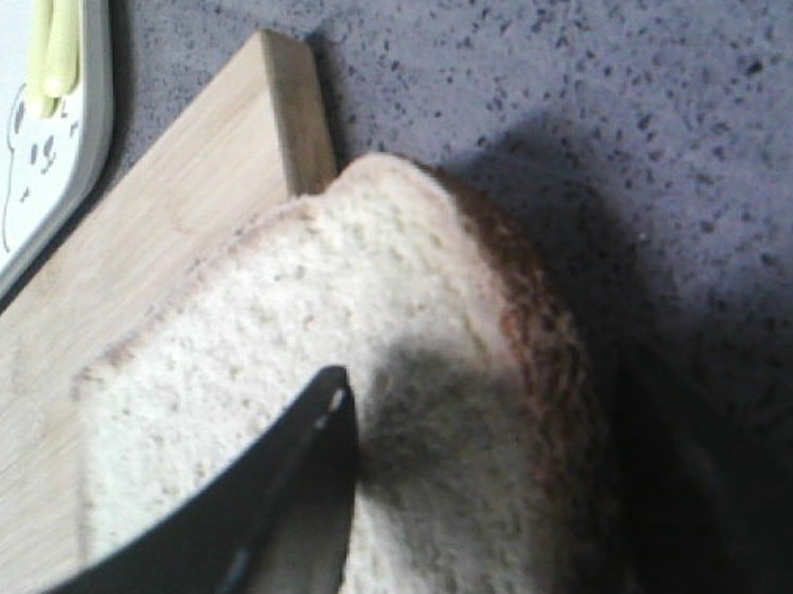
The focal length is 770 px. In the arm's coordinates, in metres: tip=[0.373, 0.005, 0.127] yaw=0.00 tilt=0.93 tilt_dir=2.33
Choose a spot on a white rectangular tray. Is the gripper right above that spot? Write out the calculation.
White rectangular tray: at (41, 166)
Going straight down, the gripper lands at: (497, 416)
Gap right in the picture ≈ -0.290 m
Gap up in the picture ≈ 0.113 m
Picture right, in the arm's axes = (cos(yaw), sin(yaw)) = (cos(0.00), sin(0.00)) = (1.000, 0.000)
Picture up, in the arm's axes = (-sin(yaw), cos(yaw)) = (0.000, 1.000)
Move = gap right * picture right + gap up * picture up = -0.290 * (1.000, 0.000) + 0.113 * (0.000, 1.000) = (-0.290, 0.113) m
Goal = tip + move = (0.373, 0.005) + (-0.290, 0.113) = (0.083, 0.118) m
Length of the move = sqrt((-0.290)^2 + 0.113^2) = 0.311 m
Lined up (within 0.02 m)? 0.311 >= 0.02, so no
